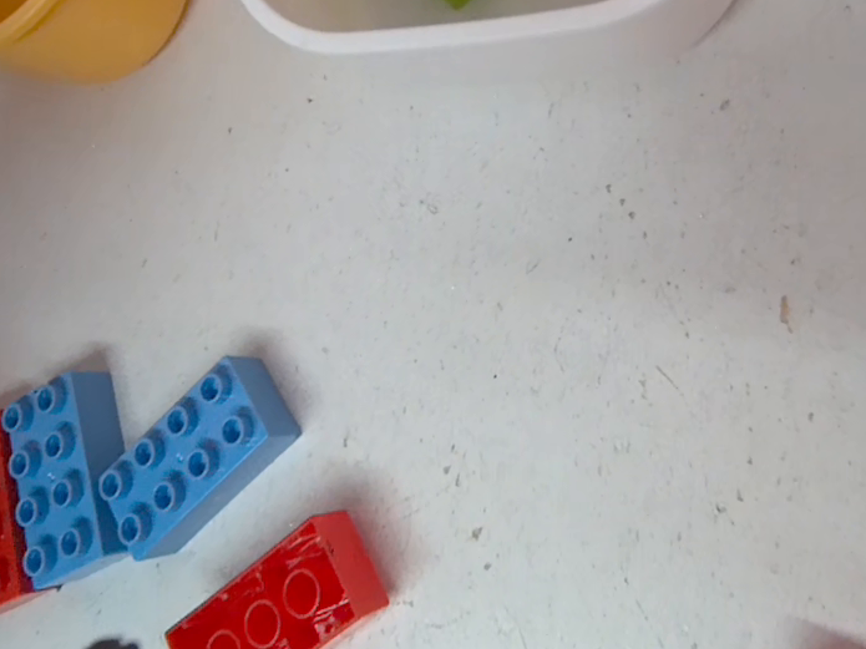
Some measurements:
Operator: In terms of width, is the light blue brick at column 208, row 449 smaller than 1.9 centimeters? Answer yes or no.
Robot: No.
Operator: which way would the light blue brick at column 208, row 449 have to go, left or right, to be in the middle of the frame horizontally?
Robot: Right.
